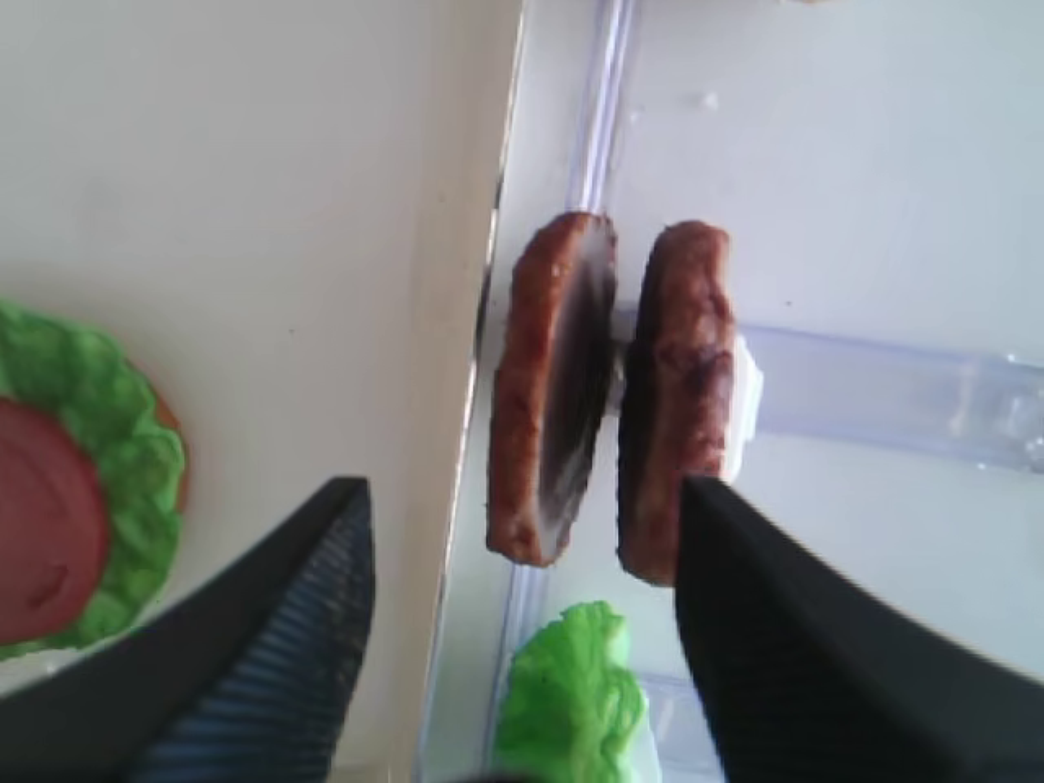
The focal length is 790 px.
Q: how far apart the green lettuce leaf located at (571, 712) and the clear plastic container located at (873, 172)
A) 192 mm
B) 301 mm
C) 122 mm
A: A) 192 mm
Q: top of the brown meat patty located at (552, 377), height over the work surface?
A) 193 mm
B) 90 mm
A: B) 90 mm
